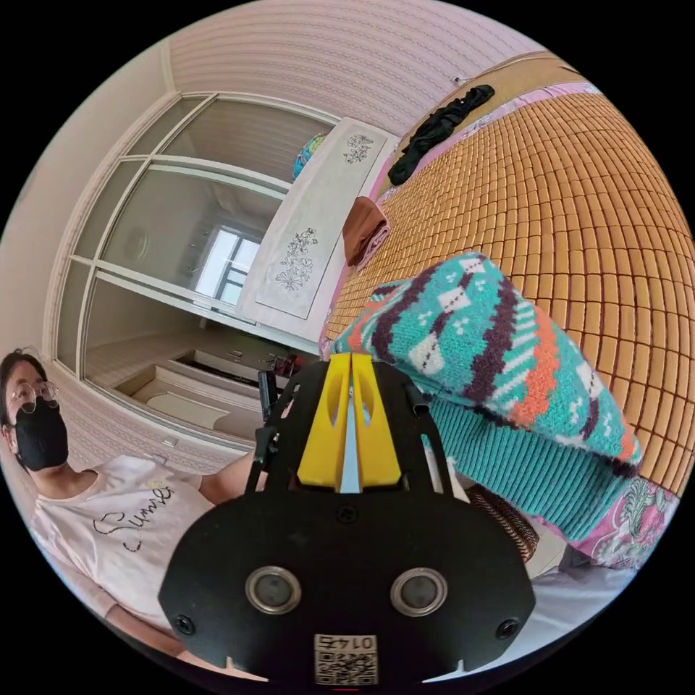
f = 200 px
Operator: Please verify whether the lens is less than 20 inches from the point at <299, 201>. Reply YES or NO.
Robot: NO
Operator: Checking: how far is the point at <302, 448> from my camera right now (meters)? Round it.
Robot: Roughly 0.07 meters.
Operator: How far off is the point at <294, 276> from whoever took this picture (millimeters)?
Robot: Its depth is about 1130 millimeters.
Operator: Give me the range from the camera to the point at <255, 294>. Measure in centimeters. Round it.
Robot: That's 111 centimeters.
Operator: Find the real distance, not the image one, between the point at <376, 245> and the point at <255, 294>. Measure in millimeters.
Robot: It comes to 756 millimeters.
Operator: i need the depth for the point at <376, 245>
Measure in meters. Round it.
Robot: That's 0.77 meters.
